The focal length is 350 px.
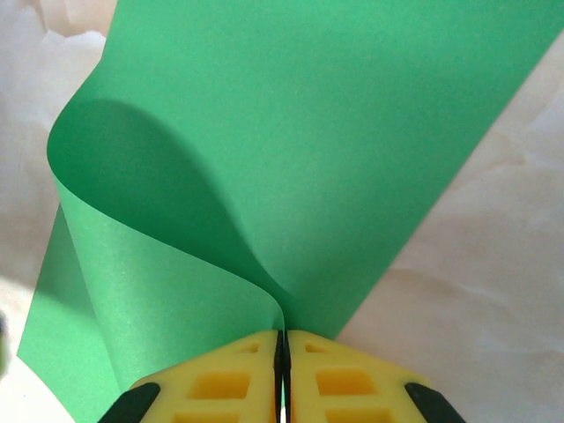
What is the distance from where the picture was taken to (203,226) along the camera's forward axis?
3.72 inches

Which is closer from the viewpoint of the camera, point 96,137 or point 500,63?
point 500,63

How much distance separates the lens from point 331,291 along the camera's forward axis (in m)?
0.09

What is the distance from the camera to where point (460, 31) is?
0.220ft

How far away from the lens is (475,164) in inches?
2.79

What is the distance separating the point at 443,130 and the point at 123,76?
8.4 cm

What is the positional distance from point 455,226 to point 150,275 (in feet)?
0.26

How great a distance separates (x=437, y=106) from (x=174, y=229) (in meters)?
0.07

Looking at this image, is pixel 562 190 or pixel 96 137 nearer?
pixel 562 190

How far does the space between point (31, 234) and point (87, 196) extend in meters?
0.04

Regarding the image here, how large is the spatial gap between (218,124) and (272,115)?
0.01 meters

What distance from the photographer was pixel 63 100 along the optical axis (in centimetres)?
10.5

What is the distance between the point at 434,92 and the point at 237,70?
0.149ft

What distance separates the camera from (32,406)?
14.2cm

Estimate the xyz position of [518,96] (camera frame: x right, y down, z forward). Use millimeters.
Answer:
(46, -23, 66)

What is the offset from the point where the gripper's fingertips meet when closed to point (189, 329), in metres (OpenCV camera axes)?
(-0.027, -0.004, 0.003)

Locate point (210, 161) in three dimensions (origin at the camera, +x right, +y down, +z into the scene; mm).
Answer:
(-19, -14, 91)

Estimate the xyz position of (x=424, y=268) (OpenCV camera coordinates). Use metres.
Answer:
(0.032, 0.012, 0.078)

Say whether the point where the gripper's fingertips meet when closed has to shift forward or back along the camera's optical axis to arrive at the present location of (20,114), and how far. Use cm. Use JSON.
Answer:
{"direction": "forward", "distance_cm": 1.9}

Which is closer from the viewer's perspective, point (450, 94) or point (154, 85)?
point (450, 94)

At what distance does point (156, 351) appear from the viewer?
0.10 m

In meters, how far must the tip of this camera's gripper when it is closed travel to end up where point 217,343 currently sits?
0.02

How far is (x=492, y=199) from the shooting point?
7.1 centimetres

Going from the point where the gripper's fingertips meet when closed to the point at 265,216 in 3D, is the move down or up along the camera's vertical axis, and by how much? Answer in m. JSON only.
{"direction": "up", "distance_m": 0.035}

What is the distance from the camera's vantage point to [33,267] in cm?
12.5
